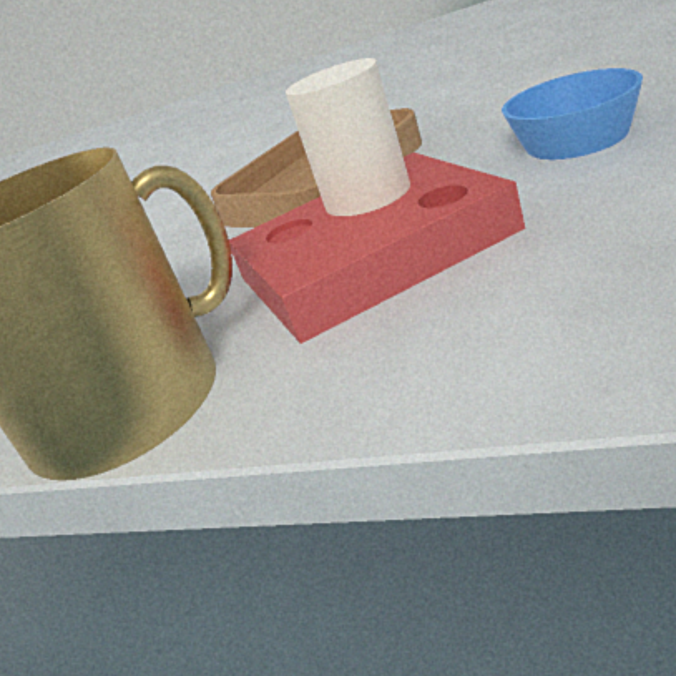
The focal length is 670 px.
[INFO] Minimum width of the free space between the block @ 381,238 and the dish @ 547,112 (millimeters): 50
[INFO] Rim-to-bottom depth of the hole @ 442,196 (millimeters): 9
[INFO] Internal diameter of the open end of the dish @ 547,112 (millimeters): 69
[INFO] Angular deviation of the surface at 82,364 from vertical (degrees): 0
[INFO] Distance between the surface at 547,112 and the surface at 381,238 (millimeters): 182
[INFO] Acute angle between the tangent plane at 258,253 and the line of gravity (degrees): 90
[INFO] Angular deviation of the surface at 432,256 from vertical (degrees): 0
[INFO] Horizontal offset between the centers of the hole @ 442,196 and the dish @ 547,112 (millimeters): 123
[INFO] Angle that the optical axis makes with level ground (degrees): 31
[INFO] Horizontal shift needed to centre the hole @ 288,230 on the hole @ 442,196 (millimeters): 81
